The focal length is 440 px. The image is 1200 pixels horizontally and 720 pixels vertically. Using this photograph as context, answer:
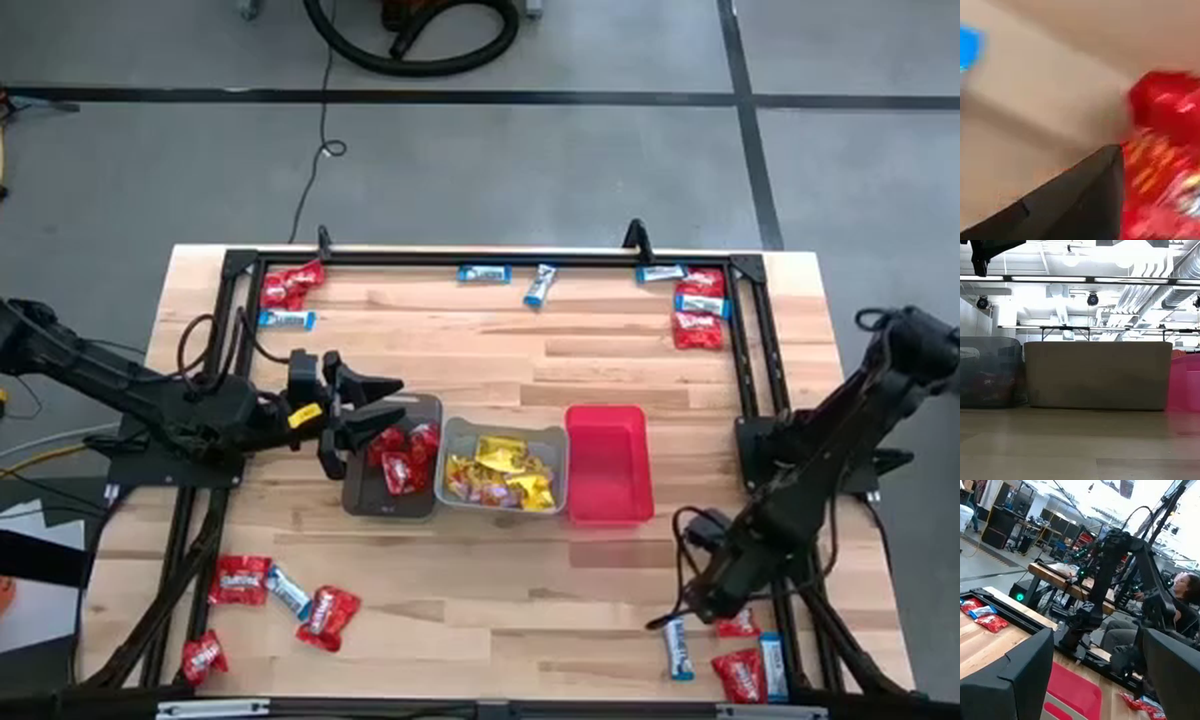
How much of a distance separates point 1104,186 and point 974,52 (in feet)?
0.223

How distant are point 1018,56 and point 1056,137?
34mm

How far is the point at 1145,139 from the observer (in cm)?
13.7

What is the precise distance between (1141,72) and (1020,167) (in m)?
0.064

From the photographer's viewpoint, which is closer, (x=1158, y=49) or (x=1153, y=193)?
(x=1158, y=49)

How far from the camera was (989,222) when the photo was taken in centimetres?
7.4

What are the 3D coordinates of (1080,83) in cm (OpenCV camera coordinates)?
(0.1, -1.1, 13.8)

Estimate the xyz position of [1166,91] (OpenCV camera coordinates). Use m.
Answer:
(0.024, -0.008, 0.122)

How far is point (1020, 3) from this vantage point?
12.4 centimetres

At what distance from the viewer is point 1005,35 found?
0.435 ft

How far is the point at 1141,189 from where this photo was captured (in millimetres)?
147

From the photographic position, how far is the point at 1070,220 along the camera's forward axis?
7.5 centimetres

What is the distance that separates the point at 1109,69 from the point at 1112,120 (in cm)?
2.0

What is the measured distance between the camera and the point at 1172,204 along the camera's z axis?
0.488 feet

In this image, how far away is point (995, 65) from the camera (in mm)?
141

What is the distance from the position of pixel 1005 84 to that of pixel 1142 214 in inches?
2.50

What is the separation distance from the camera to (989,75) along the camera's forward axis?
0.472 ft

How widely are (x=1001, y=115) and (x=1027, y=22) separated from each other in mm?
39

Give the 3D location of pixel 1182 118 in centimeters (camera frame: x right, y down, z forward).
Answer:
(2.9, 0.0, 12.3)
